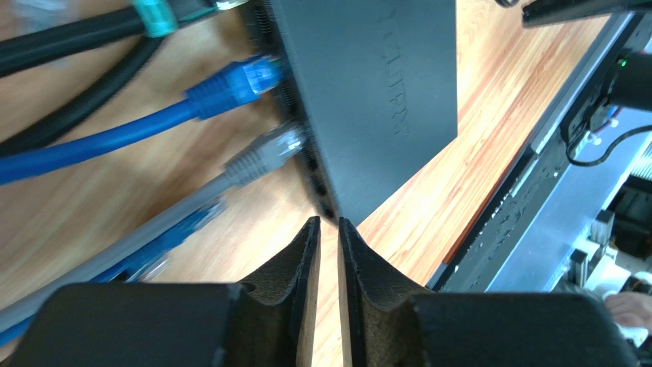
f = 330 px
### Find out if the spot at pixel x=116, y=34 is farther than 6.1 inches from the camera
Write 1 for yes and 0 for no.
0

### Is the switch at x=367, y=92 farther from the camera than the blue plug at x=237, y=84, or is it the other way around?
The switch, I'd say.

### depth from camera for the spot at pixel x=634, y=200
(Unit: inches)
About 145.1 inches from the camera.

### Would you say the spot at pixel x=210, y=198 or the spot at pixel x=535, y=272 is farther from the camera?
The spot at pixel x=535, y=272 lies farther out.

